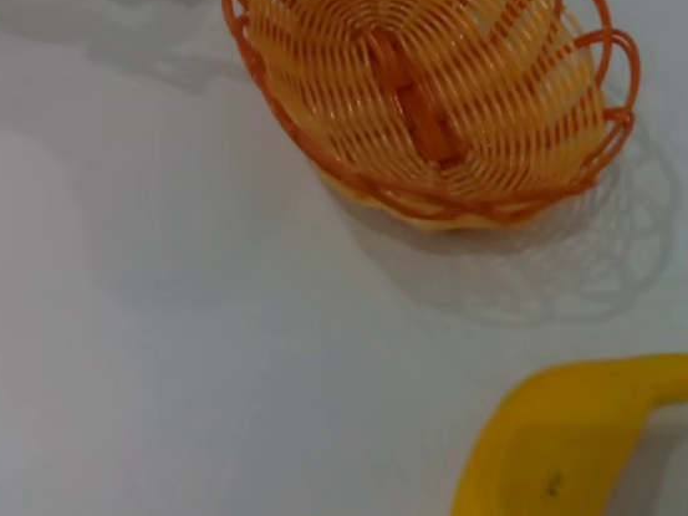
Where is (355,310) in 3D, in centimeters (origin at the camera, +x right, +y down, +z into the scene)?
(0.4, 1.7, 25.1)

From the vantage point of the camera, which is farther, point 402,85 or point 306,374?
point 402,85

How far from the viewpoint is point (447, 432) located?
0.227 meters

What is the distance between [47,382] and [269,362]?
0.235 ft

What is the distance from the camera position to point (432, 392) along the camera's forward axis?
234 mm

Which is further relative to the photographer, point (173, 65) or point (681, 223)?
point (173, 65)

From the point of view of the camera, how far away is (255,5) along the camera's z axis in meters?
0.292

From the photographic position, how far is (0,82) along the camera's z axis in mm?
323

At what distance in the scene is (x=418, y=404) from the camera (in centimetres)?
23.2

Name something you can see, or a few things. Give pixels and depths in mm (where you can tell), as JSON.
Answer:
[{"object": "basket", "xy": [316, 51], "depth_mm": 305}, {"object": "banana", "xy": [553, 474]}]

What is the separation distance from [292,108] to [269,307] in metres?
0.071

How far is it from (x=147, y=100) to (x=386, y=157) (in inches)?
4.21

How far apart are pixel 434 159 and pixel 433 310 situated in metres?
0.060

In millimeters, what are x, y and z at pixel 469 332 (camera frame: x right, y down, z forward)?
(41, 24, 244)

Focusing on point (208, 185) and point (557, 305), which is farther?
point (208, 185)

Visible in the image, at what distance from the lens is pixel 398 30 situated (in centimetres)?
31.4

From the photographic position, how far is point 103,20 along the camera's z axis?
34.0 centimetres

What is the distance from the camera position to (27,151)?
30.1 centimetres
